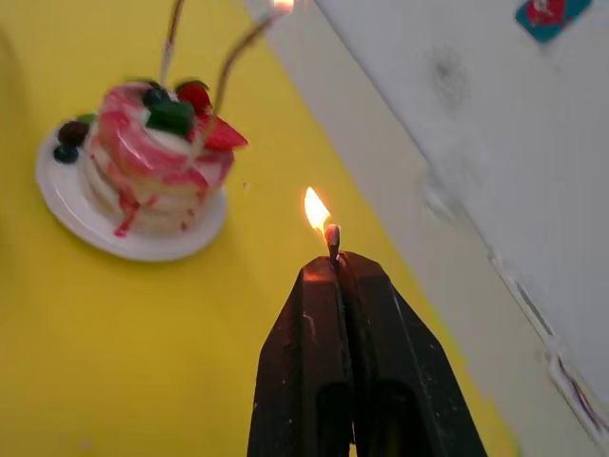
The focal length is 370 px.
- What's the camera depth reading for the short match near (x=331, y=240) in mm? No need to be exact. Reply in plain English.
- It's roughly 102 millimetres from the lens.
- What's the camera's distance to the spot at pixel (x=598, y=412) in mm? No need to be exact. Reply in plain English.
- Its depth is about 540 millimetres.
- Depth of the spot at pixel (x=101, y=224) from the viewer in mm? No need to be exact. Reply in plain English.
- Approximately 219 millimetres.
- At what distance from the camera does the spot at pixel (x=47, y=176) appear in mm? No need to be exact. Reply in plain English.
- 217 millimetres.
- I need the actual distance from the spot at pixel (x=192, y=173) to the spot at pixel (x=598, y=412), not the on-screen one. Report lengths in mm. No need to be exact. Reply in plain English.
- 673 millimetres or so.
- depth check: the spot at pixel (x=9, y=27) vs the spot at pixel (x=424, y=336), which is farther
Reply in plain English.
- The spot at pixel (x=9, y=27), I'd say.
